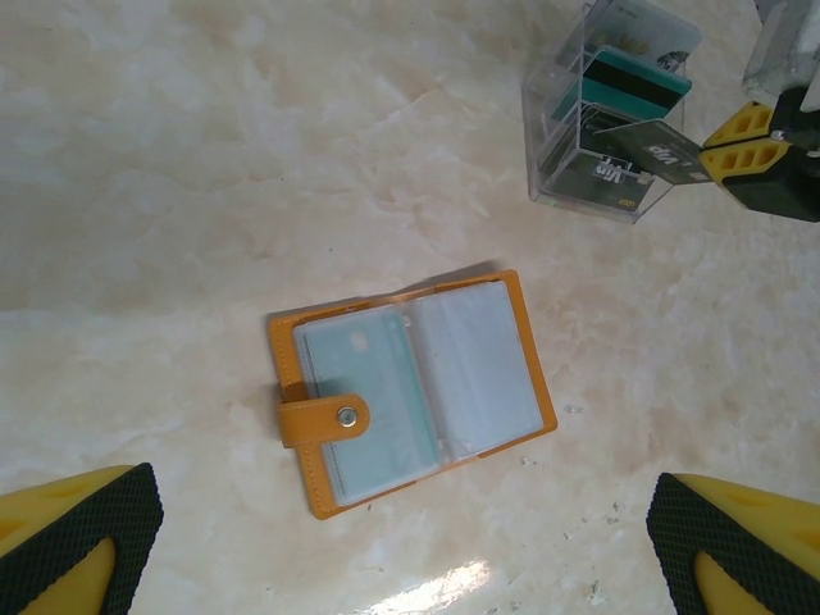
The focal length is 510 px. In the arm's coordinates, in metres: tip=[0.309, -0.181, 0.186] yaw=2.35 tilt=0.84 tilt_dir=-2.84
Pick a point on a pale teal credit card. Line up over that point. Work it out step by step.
Pale teal credit card: at (373, 385)
Spot straight below the gripper: (241, 466)
Offset right in the image ≈ 0.062 m
Offset up in the image ≈ 0.041 m
Image right, in the arm's axes = (cos(yaw), sin(yaw)) = (cos(2.35), sin(2.35)) = (-0.703, 0.711)
Image up, in the arm's axes = (-sin(yaw), cos(yaw)) = (-0.711, -0.703)
Move = offset right × image right + offset up × image up = 0.062 × (-0.703, 0.711) + 0.041 × (-0.711, -0.703) = (-0.073, 0.015) m
Target = tip + move = (0.309, -0.181) + (-0.073, 0.015) = (0.236, -0.166) m
Length of the move = √((-0.073)² + 0.015²) = 0.075 m
Lined up to begin with (within 0.02 m)? 0.075 ≥ 0.02, so no
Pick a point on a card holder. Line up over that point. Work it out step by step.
Card holder: at (531, 385)
Spot straight below the gripper: (241, 466)
Offset right in the image ≈ 0.163 m
Offset up in the image ≈ 0.047 m
Image right, in the arm's axes = (cos(yaw), sin(yaw)) = (cos(2.35), sin(2.35)) = (-0.703, 0.711)
Image up, in the arm's axes = (-sin(yaw), cos(yaw)) = (-0.711, -0.703)
Move = offset right × image right + offset up × image up = 0.163 × (-0.703, 0.711) + 0.047 × (-0.711, -0.703) = (-0.148, 0.083) m
Target = tip + move = (0.309, -0.181) + (-0.148, 0.083) = (0.161, -0.098) m
Length of the move = √((-0.148)² + 0.083²) = 0.170 m
Lined up to begin with (within 0.02 m)? 0.170 ≥ 0.02, so no
